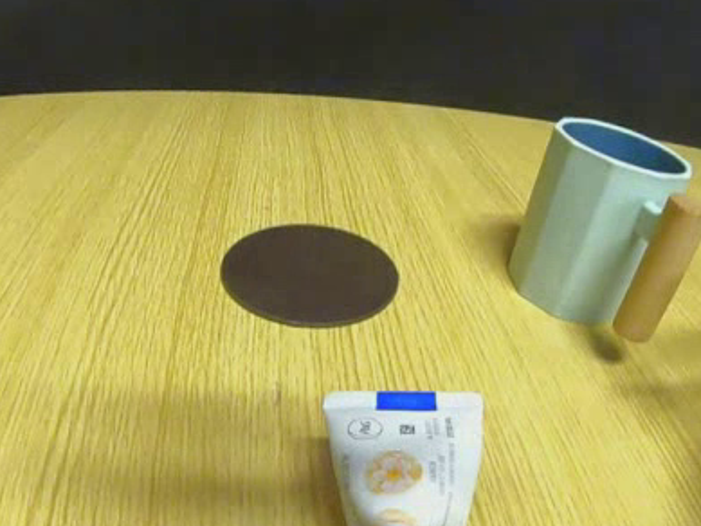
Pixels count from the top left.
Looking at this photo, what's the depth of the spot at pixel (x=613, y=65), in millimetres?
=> Approximately 606 millimeters.
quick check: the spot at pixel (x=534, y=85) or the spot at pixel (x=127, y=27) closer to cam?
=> The spot at pixel (x=127, y=27).
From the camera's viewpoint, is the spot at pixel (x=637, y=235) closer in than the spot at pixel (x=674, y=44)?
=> Yes.
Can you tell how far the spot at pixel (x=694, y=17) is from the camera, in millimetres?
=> Approximately 549 millimeters.
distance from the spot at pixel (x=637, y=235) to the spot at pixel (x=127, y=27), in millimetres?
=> Approximately 547 millimeters.
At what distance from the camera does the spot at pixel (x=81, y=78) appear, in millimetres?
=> Approximately 597 millimeters.
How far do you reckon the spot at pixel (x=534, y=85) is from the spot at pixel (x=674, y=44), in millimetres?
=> Approximately 195 millimeters.
